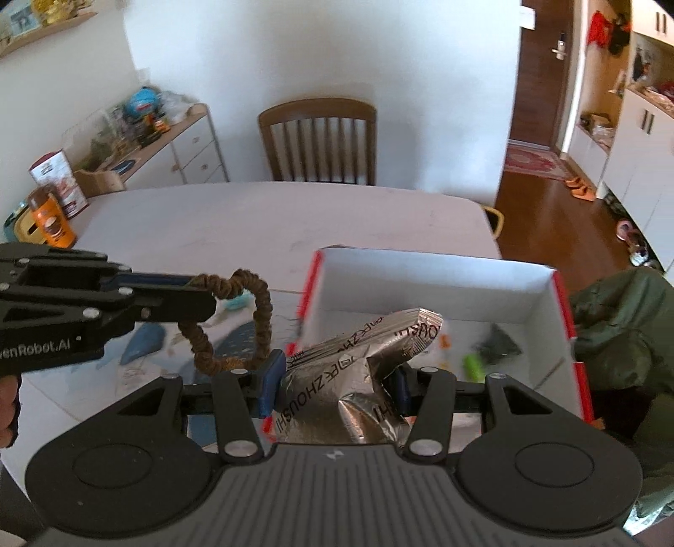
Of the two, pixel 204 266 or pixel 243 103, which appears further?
pixel 243 103

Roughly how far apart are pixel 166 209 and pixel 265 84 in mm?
771

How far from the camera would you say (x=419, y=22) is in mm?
802

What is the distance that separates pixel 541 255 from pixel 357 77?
1311 millimetres

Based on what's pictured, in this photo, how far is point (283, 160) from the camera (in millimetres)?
1236

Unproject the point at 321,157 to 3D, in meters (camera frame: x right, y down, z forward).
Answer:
(-0.052, -0.501, 1.211)

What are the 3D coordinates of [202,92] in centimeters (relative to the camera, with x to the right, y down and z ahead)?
(-58.3, -83.6, 112.3)

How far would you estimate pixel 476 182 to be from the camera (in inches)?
49.37

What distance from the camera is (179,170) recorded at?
1.077 metres

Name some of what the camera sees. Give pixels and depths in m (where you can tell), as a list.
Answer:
- white table (252, 223): 0.580 m
- orange bottle (52, 221)
- green garment (619, 320)
- hair tie (235, 324)
- crinkled silver foil packet (362, 362): 0.105 m
- wooden chair (317, 143): 1.170 m

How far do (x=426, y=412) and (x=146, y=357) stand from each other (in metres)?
0.451

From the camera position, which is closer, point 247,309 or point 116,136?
point 247,309

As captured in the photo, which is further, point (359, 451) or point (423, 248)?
point (423, 248)

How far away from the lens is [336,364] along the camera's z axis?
107 millimetres

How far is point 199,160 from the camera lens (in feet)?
3.941

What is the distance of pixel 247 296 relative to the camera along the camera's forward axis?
0.447 metres

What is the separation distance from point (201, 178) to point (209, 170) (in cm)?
7.8

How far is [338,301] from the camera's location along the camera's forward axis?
1.339 feet
